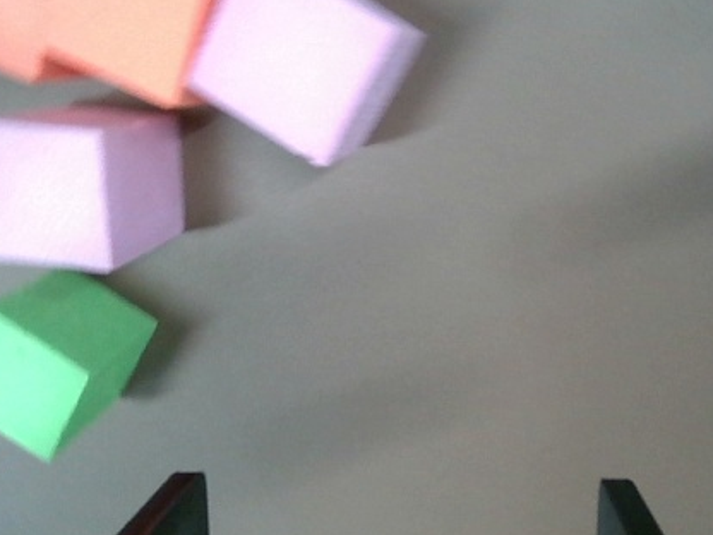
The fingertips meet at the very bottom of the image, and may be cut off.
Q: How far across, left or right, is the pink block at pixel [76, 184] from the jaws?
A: With respect to the gripper tips, the lateral displacement of the pink block at pixel [76, 184] is 14.3 cm to the left.
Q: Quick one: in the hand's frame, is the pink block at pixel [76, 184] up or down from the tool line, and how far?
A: The TCP, moving up or down in the tool frame to center on the pink block at pixel [76, 184], needs to go 8.4 cm up.
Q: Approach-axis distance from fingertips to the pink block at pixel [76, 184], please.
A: The fingertips would draw level with the pink block at pixel [76, 184] after a forward move of 11.7 cm.
